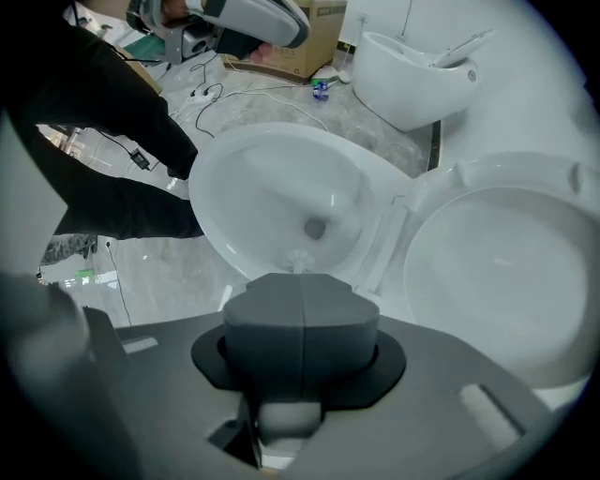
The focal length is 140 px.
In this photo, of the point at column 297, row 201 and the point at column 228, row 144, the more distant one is the point at column 297, row 201.
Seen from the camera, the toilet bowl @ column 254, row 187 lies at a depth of 14.0 in.
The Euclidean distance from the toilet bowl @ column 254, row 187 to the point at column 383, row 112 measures 36.0 in.
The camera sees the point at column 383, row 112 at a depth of 24.4 in.
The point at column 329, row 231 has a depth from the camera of 19.1 in.
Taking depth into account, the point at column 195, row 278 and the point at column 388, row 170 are 37.3 in apart.
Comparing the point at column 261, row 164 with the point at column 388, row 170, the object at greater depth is the point at column 261, row 164.
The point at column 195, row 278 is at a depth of 25.8 in.
